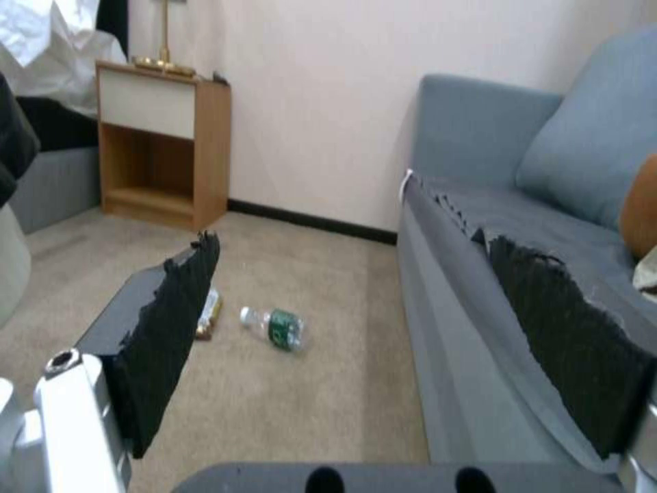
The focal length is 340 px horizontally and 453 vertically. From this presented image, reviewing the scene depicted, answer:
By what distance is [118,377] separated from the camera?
0.066 m

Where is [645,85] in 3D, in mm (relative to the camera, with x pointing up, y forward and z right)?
(294, 801, 766)

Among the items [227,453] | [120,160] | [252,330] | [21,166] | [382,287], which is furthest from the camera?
[120,160]

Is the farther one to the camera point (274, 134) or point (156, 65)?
point (274, 134)

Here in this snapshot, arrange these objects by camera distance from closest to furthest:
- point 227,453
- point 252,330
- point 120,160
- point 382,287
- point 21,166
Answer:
1. point 21,166
2. point 227,453
3. point 252,330
4. point 382,287
5. point 120,160

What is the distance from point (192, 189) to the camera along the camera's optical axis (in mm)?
1532

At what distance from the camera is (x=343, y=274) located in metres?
1.223

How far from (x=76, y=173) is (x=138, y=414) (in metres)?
1.522

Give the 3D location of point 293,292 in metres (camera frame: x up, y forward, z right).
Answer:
(-0.107, 1.054, -0.112)

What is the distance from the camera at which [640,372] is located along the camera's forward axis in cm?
6.9

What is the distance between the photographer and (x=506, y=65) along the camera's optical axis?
1372 millimetres

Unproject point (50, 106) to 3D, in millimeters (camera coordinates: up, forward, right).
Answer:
(364, 1138, -957)

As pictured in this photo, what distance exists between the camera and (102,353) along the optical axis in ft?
0.215

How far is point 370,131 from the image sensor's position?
1.496m

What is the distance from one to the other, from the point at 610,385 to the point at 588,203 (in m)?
0.968

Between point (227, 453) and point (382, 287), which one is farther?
point (382, 287)

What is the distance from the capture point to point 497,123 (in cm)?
127.0

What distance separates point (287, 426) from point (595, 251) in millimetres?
586

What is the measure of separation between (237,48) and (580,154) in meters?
1.341

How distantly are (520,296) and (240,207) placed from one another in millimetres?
1603

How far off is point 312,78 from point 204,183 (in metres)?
0.584

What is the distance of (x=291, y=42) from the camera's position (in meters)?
1.468
